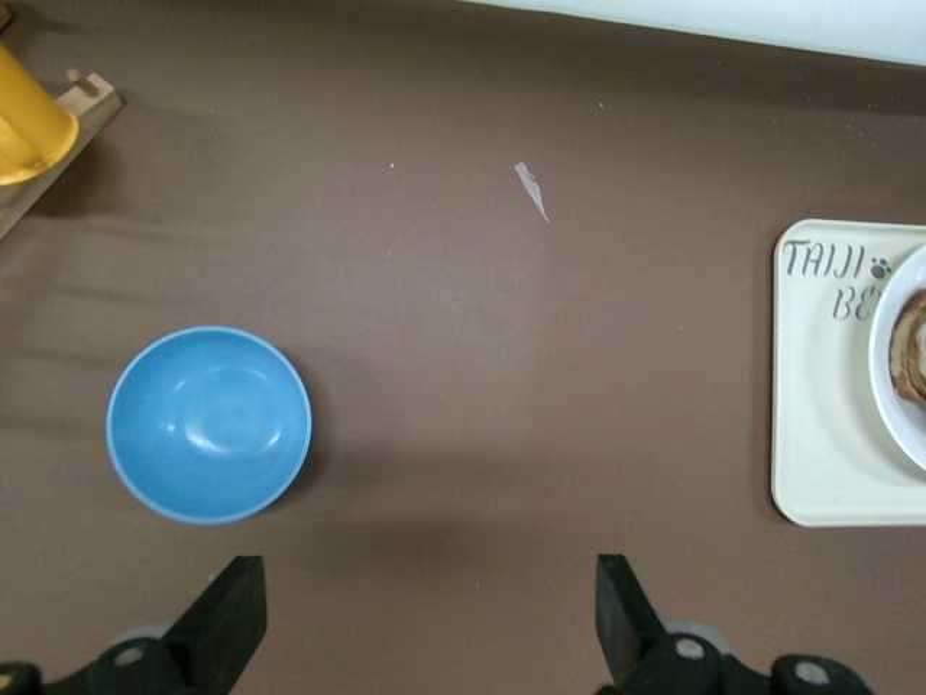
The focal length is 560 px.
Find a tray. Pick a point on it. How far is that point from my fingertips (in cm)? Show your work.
Where the fingertips would meet: at (432, 565), depth ≈ 16.4 cm
Tray: at (841, 471), depth ≈ 49.0 cm
Ahead = object depth - fingertip depth = 49.0 - 16.4 = 32.6 cm
Right of the fingertips ≈ 34.0 cm
Down from the fingertips ≈ 4.1 cm
Straight-line distance = √(ahead² + right² + down²) = √(32.6² + 34.0² + 4.1²) = 47.3 cm
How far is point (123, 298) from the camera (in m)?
0.43
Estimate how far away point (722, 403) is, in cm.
48.1
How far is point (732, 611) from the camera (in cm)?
47.7
